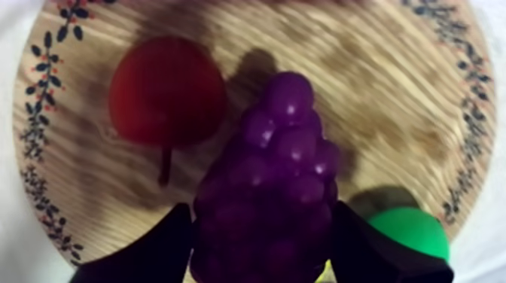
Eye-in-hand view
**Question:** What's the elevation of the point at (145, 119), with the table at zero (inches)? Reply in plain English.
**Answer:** Its height is 1.8 in.

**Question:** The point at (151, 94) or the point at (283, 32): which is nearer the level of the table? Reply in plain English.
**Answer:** It's the point at (283, 32).

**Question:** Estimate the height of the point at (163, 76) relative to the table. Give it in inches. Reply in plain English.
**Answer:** It's 1.7 in up.

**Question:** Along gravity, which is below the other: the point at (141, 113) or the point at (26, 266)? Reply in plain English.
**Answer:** The point at (26, 266) is lower.

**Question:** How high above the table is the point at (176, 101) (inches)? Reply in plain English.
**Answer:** It's 1.8 in up.

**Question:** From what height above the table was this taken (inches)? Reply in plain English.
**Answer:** It's 5.7 in up.

